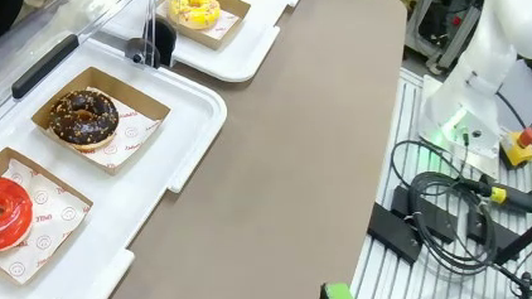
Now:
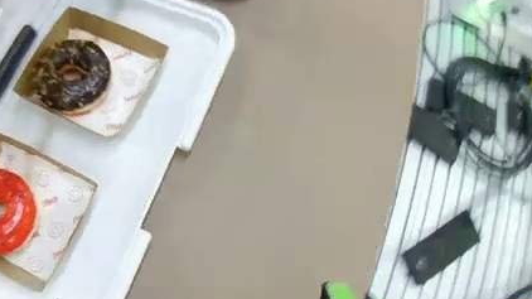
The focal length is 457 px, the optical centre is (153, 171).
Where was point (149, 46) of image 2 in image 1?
[153, 108]
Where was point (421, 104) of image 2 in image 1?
[386, 207]
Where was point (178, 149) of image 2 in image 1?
[168, 190]
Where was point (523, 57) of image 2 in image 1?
[484, 175]
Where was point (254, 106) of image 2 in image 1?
[237, 170]
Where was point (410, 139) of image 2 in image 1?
[373, 237]
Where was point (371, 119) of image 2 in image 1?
[340, 194]
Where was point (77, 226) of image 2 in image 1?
[65, 240]
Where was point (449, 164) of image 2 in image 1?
[410, 264]
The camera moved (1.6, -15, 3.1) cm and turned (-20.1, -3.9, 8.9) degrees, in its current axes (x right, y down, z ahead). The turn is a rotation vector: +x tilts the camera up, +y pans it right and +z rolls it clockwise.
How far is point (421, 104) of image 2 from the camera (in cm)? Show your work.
Same point in image 1: (386, 207)
Lens distortion: too large to triangulate
Estimated depth ≈ 66.9 cm
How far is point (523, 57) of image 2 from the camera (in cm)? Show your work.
Same point in image 1: (484, 175)
Lens distortion: too large to triangulate
Estimated depth ≈ 65.1 cm
